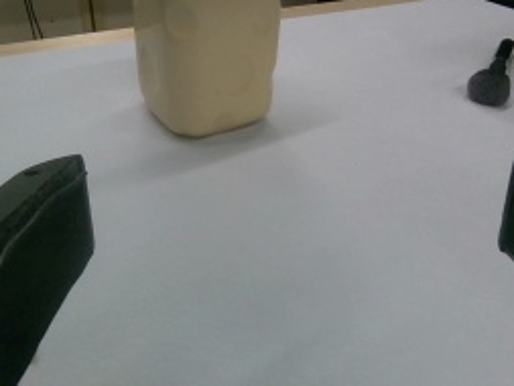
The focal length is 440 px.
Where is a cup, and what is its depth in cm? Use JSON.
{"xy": [206, 9], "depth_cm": 25.2}
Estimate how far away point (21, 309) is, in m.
0.067
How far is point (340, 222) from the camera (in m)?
0.244
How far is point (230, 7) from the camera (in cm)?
26.0
